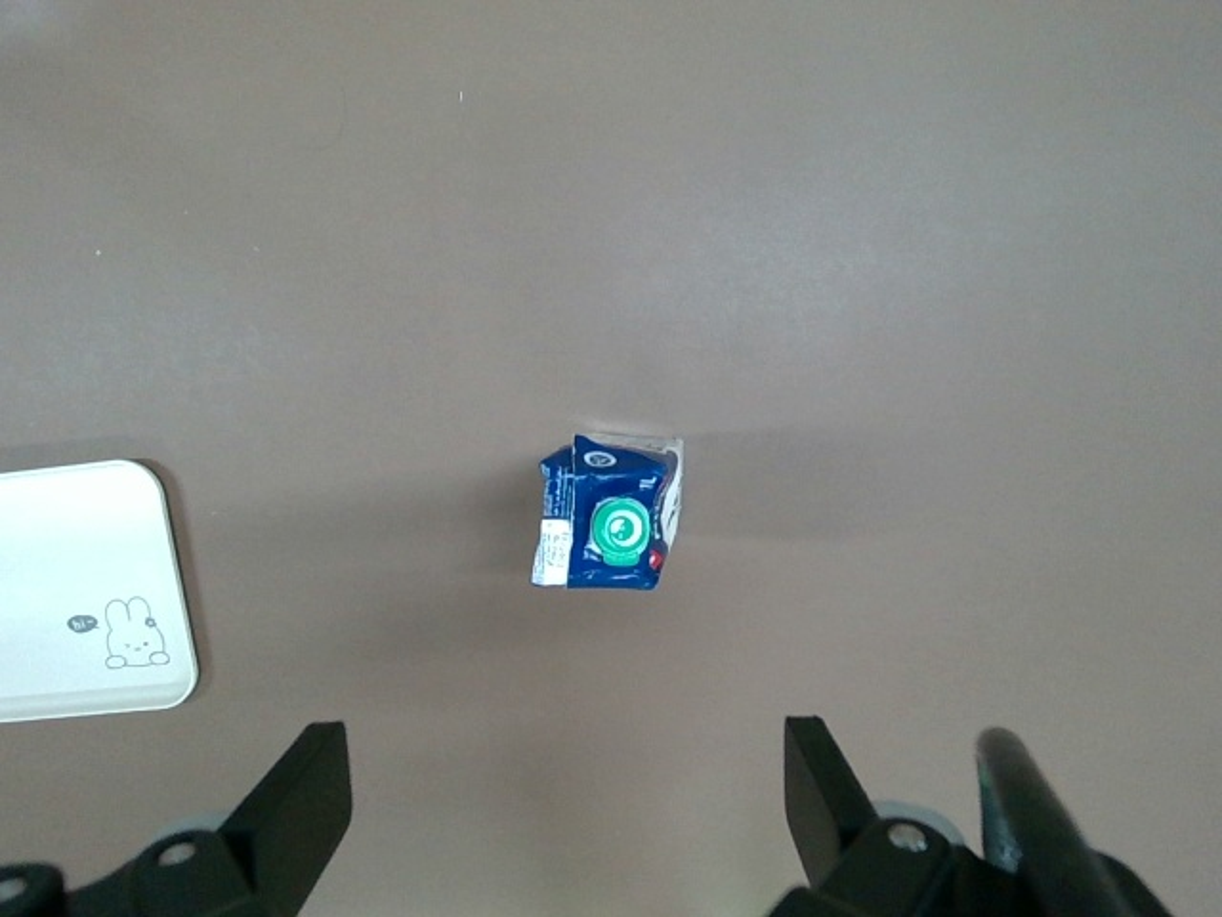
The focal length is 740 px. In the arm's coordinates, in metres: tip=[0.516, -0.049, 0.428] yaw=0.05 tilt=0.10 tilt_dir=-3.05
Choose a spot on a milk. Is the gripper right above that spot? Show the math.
Milk: pixel (611, 530)
Where the gripper would land: (636, 518)
Error right in the image ≈ -0.013 m
Error up in the image ≈ -0.006 m
Image right, in the arm's axes = (cos(yaw), sin(yaw)) = (cos(0.05), sin(0.05)) = (0.999, 0.050)
Image up, in the arm's axes = (-sin(yaw), cos(yaw)) = (-0.050, 0.999)
Move = error right · image right + error up · image up = -0.013 · (0.999, 0.050) + (-0.006) · (-0.050, 0.999) = (-0.013, -0.007) m
Goal = tip + move = (0.516, -0.049) + (-0.013, -0.007) = (0.503, -0.056) m
Length of the move = √((-0.013)² + (-0.007)²) = 0.015 m
Lined up (within 0.02 m)? 0.015 < 0.02, so yes
